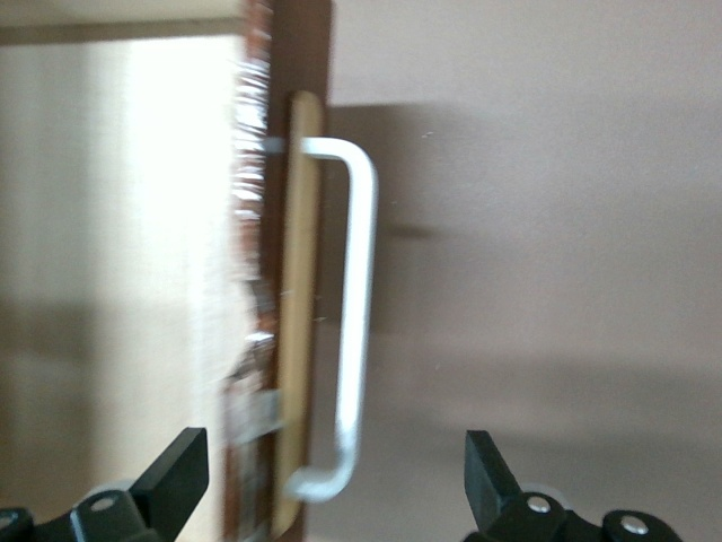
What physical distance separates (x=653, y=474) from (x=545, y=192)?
0.207 metres

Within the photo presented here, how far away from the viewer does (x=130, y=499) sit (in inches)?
4.26

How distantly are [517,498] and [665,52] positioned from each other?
30.1 cm

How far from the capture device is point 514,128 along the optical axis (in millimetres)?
305

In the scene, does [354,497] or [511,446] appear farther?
[354,497]

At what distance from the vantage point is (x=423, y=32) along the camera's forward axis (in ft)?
1.043

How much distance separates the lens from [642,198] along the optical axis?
28.6 cm

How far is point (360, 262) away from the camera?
195mm

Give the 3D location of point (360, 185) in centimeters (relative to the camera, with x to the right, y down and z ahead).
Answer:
(-0.2, -3.9, 19.2)

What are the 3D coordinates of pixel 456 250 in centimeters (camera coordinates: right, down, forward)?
(6.8, -1.9, 32.4)

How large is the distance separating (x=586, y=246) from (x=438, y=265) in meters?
0.102

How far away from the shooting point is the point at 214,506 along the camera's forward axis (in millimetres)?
258

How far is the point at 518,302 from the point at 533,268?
0.086 feet

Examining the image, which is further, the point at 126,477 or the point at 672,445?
the point at 126,477

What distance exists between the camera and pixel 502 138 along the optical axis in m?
0.308

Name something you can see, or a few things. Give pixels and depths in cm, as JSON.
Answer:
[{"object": "handle", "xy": [358, 316], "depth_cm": 19.7}]

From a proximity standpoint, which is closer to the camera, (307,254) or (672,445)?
(307,254)

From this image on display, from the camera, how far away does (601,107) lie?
0.289 meters
